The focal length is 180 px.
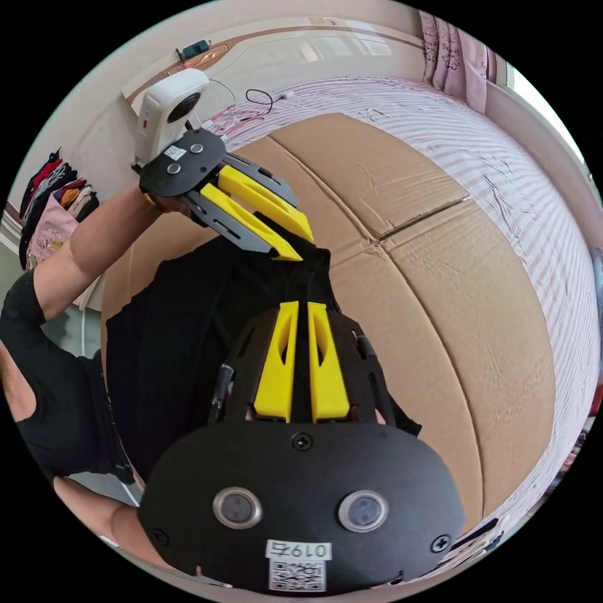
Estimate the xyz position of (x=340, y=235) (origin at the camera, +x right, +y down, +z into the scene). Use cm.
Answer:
(6.9, -12.4, 30.1)

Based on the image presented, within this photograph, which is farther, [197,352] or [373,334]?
[197,352]

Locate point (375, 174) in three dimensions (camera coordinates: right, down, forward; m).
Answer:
(0.168, -0.300, 0.323)

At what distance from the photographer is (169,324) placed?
0.311 m

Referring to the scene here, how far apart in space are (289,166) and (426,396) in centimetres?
58.9

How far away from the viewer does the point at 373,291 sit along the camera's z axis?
26.5cm

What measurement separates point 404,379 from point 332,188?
392mm

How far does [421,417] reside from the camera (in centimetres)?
20.0

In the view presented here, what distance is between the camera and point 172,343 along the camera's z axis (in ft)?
0.980

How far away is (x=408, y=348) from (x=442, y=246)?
0.204 meters

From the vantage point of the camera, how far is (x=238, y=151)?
0.482 metres

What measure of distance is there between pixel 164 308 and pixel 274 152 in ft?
1.774

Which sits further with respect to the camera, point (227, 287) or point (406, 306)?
point (227, 287)

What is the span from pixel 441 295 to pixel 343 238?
7.83 inches

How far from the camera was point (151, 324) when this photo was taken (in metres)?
0.322

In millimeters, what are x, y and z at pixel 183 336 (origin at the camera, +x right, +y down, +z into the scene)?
(-237, 63, 298)

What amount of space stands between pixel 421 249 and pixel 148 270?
2.211 feet

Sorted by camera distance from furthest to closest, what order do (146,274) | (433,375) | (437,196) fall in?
(146,274), (437,196), (433,375)

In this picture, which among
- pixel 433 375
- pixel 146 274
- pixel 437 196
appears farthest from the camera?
pixel 146 274

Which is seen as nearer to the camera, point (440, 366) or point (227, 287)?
point (440, 366)

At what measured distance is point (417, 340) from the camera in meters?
0.233

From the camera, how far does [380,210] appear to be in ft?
0.975

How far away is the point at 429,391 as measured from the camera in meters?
0.209
